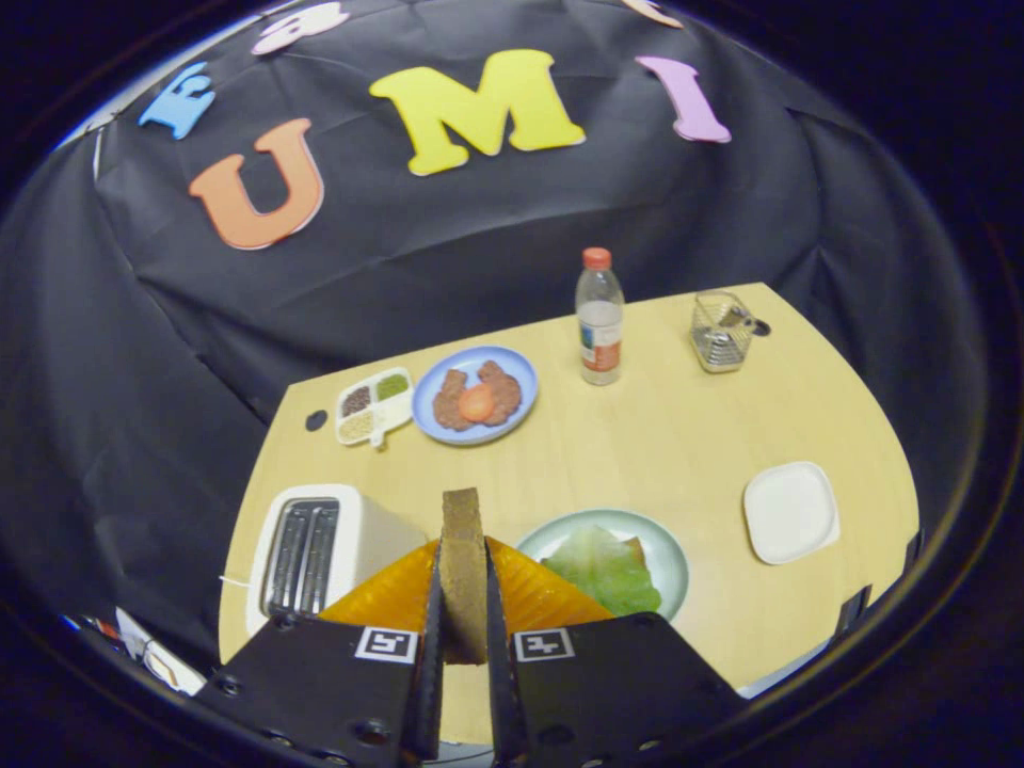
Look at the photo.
1. Check whether the width of the blue plate near column 465, row 361 is under 500 mm.
A: Yes
B: No
A: Yes
2. Give me the direct distance from the blue plate near column 465, row 361 to the pale green plate near column 665, row 558.
A: 948 mm
B: 479 mm
B: 479 mm
3. Please tell me whether the pale green plate near column 665, row 558 or the blue plate near column 465, row 361 is farther from the camera.
A: the blue plate
B: the pale green plate
A: the blue plate
